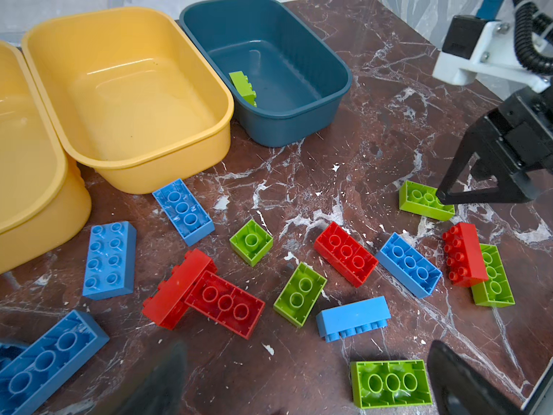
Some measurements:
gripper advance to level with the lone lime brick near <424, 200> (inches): 8.9
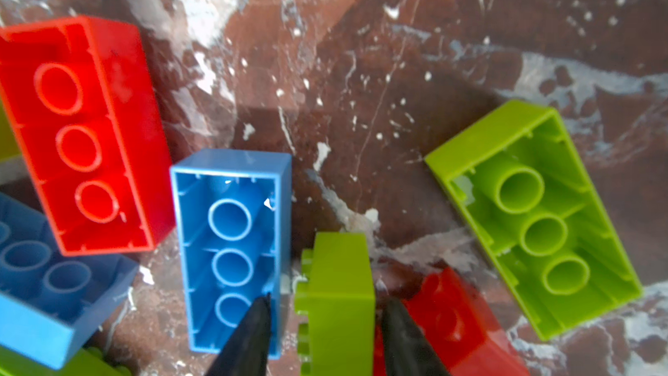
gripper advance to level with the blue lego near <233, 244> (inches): 0.4
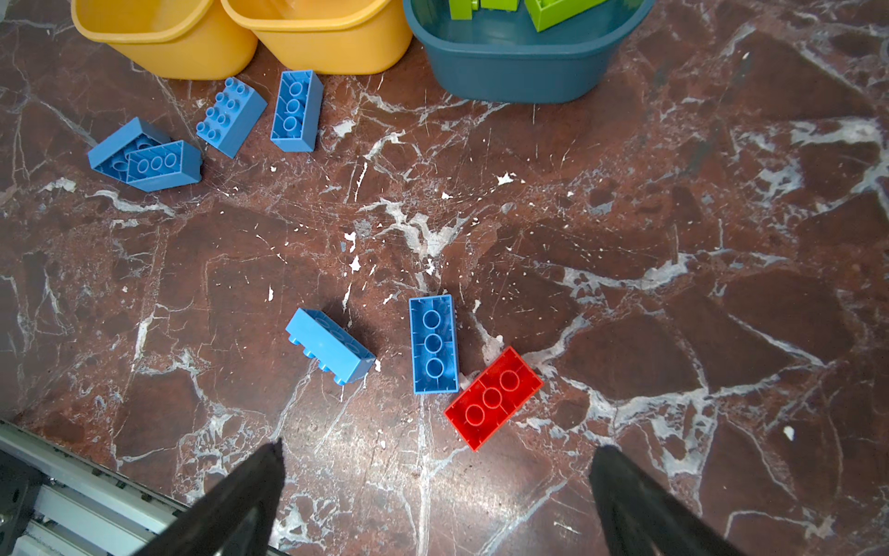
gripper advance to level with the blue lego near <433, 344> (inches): 4.9
